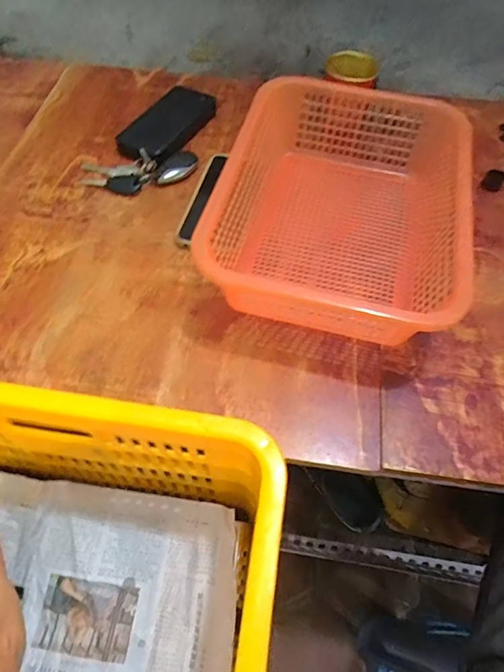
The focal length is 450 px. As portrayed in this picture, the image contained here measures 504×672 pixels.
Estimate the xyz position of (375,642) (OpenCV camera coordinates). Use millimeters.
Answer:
(218, 540, 785)

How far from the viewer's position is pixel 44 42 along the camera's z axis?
68.4 centimetres

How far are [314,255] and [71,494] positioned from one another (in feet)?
1.254

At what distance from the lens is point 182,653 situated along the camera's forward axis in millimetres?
433

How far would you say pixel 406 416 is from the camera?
1.385 feet

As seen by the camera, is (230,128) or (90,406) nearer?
(90,406)

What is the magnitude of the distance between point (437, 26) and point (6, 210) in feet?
1.862

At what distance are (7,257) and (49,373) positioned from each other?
6.48 inches

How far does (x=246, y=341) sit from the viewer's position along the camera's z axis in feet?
1.506

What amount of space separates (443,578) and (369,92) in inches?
33.01

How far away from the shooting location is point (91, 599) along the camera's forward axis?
45.0 cm

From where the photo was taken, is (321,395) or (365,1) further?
(365,1)

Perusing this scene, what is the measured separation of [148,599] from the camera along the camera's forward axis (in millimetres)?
455

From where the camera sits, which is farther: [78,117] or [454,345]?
[78,117]

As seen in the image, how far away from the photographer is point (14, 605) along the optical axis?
0.427 m

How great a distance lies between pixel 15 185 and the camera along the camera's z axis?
57.1 cm

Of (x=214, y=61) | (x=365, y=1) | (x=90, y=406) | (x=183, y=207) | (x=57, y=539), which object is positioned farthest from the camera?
(x=214, y=61)

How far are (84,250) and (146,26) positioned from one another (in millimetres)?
388

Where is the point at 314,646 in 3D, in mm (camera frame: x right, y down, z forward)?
(122, 609, 874)

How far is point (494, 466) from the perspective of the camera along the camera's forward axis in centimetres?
39.4

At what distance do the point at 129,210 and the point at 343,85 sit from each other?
30.0 centimetres

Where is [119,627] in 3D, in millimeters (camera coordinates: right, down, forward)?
(-131, 289, 443)

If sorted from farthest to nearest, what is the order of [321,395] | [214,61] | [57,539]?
[214,61]
[57,539]
[321,395]
